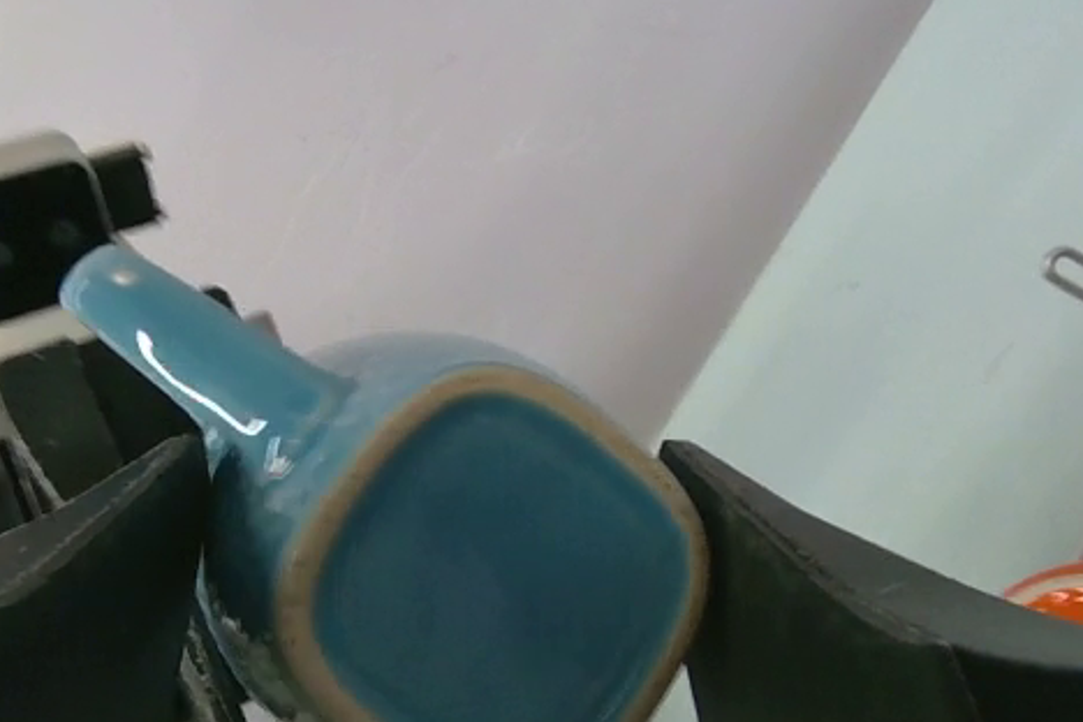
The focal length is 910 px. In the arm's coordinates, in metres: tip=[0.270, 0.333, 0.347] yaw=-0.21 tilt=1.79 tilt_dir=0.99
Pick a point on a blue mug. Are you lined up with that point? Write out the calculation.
Blue mug: pixel (454, 577)
Spot straight below the gripper: right of the image
Offset right in the image ≈ 0.009 m, ignoring height (the point only appears left of the landing spot because of the viewpoint)
Offset up in the image ≈ -0.040 m
Image right, in the arm's axes = (cos(yaw), sin(yaw)) = (cos(-0.21), sin(-0.21)) = (0.978, -0.208)
Image up, in the arm's axes = (-sin(yaw), cos(yaw)) = (0.208, 0.978)
Move = offset right × image right + offset up × image up = 0.009 × (0.978, -0.208) + (-0.040) × (0.208, 0.978) = (0.000, -0.041) m
New position = tip + move = (0.270, 0.333) + (0.000, -0.041) = (0.270, 0.292) m
Distance to move = √(0.000² + (-0.041)²) = 0.041 m
Lined up (within 0.02 m)? 0.041 ≥ 0.02, so no
